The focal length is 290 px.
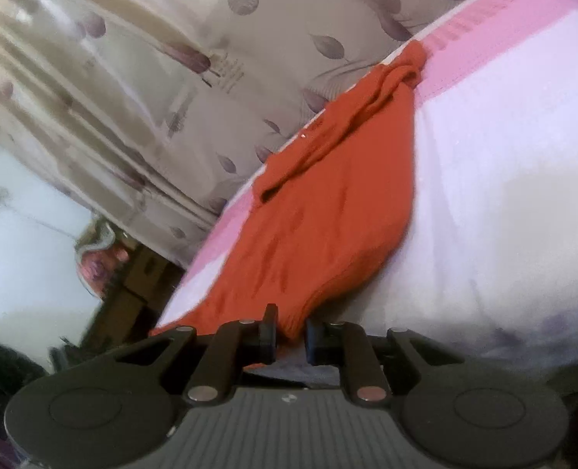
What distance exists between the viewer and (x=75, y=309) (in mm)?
1213

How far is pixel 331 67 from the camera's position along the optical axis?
0.580 metres

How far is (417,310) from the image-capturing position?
0.413 ft

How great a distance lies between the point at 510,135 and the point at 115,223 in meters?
1.411

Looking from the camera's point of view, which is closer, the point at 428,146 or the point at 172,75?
the point at 428,146

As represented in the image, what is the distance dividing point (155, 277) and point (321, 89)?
1038mm

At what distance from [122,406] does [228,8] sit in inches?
28.90

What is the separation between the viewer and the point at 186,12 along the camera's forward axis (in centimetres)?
51.8

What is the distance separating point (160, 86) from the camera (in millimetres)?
718

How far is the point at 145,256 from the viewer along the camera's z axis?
1200 millimetres

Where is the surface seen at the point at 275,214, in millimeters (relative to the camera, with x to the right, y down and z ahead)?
(-18, -27, 392)

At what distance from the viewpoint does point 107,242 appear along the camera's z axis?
116.3 centimetres

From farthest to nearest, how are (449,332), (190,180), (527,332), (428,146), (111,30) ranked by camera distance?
(190,180)
(111,30)
(428,146)
(449,332)
(527,332)

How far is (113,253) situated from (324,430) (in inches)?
55.07

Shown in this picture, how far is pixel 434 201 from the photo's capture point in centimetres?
16.5

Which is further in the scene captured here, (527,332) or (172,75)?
(172,75)

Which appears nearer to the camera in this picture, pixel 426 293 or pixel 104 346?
pixel 426 293

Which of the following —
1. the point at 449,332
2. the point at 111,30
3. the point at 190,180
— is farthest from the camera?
the point at 190,180

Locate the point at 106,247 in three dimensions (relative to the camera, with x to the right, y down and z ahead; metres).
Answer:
(-0.863, 0.056, 1.157)

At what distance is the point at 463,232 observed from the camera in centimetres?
13.0

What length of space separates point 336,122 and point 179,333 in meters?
0.375

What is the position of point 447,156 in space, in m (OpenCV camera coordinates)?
(0.114, -0.057, 0.179)

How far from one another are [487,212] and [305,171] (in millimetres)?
309
